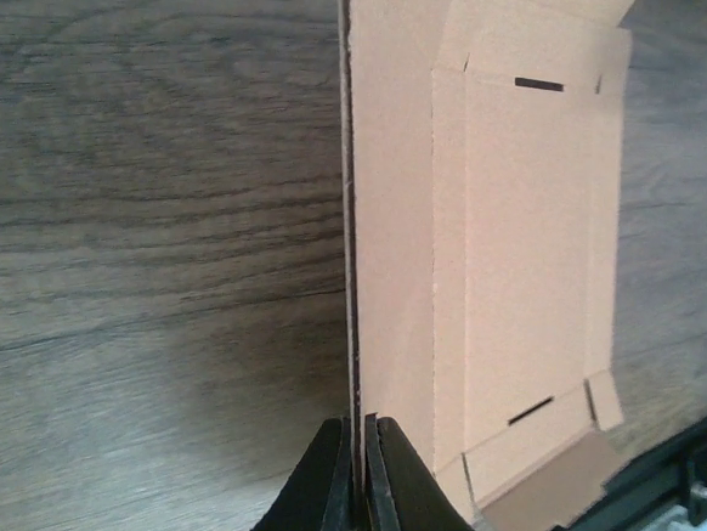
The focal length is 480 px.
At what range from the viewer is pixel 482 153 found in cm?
26.3

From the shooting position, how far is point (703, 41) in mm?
390

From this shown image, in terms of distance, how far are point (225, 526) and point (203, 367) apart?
0.255ft

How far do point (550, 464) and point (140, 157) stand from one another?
30.5cm

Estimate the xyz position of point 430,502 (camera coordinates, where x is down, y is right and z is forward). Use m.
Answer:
(0.030, 0.010, 0.060)

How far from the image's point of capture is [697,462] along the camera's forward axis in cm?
39.5

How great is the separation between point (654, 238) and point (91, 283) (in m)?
0.388

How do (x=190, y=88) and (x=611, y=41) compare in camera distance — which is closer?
(x=190, y=88)

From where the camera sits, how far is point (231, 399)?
219 millimetres

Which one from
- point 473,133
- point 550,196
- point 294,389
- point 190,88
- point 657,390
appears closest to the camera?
point 190,88

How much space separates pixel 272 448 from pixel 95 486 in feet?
0.251

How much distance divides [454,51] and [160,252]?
17.3 centimetres

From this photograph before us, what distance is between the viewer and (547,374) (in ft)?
1.022

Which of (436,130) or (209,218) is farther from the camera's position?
(436,130)

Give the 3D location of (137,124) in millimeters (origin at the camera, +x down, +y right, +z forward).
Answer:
(-58, -89, 196)

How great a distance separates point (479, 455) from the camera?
0.277 m

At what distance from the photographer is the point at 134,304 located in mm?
198

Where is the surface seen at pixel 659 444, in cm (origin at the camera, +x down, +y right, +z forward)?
(14.9, 25.5, 38.9)

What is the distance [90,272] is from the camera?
0.190 meters

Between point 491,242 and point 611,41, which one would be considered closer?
point 491,242

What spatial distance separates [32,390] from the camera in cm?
18.2

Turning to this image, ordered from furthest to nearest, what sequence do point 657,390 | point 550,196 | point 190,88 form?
point 657,390, point 550,196, point 190,88
